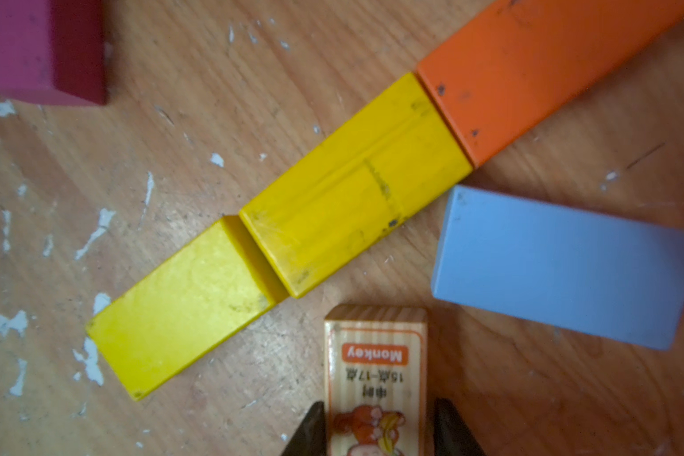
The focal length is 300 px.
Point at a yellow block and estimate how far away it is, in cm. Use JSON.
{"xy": [392, 160], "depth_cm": 7.9}
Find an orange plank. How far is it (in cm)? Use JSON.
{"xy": [543, 43], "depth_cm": 7.1}
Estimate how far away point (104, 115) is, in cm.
10.2
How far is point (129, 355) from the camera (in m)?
0.092
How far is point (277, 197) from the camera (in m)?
0.083
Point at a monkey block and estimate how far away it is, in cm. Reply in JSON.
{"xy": [375, 337], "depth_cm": 8.1}
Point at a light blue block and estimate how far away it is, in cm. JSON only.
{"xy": [570, 268], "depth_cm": 7.6}
